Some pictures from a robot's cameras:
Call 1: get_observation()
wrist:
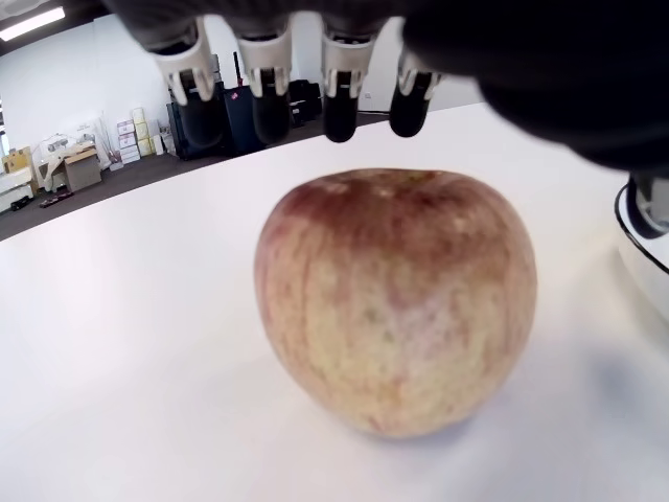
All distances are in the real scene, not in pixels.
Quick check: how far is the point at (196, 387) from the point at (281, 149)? About 18.3 in
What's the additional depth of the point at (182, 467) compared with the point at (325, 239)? About 1.2 in
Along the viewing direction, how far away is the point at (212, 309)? About 8.1 in
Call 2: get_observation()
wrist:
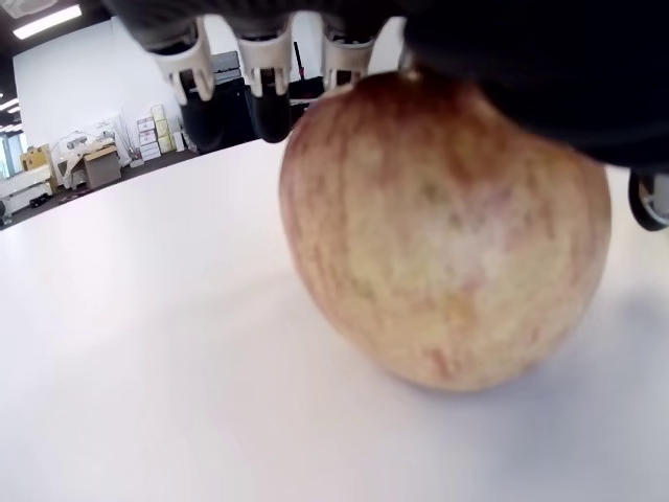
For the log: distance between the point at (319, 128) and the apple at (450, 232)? About 1.2 in
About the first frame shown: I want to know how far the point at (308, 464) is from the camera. About 4.5 in
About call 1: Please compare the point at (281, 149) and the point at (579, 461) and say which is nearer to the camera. The point at (579, 461)
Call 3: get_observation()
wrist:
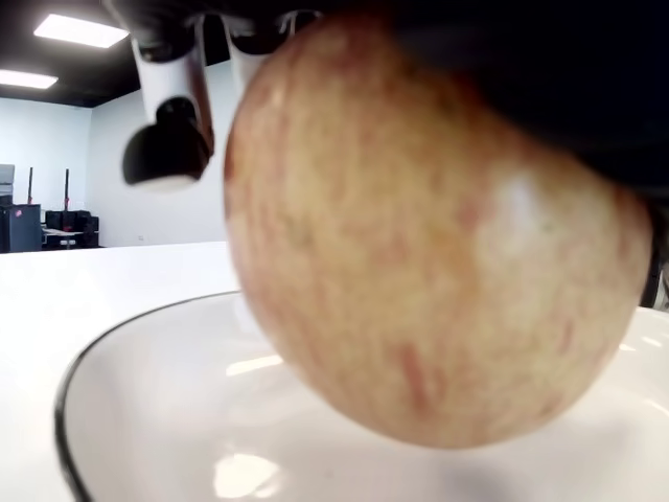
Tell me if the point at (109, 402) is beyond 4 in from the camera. Nope
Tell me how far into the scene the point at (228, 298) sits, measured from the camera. About 5.3 in
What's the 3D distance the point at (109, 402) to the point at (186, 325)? About 1.8 in
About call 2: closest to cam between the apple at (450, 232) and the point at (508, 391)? The apple at (450, 232)
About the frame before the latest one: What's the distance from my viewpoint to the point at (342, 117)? About 2.8 in
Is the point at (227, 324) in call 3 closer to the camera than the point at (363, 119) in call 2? Nope
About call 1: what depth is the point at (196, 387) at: About 6.0 in
